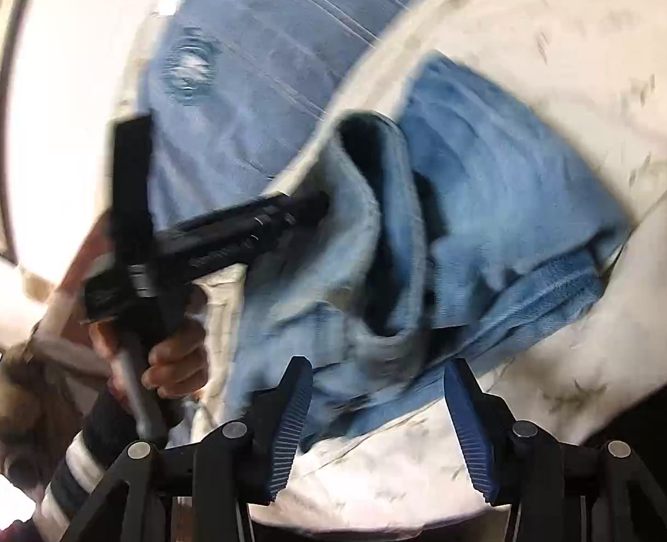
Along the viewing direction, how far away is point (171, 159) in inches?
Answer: ~25.4 inches
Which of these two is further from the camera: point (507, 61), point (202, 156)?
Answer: point (202, 156)
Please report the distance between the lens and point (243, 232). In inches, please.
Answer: ~7.5 inches
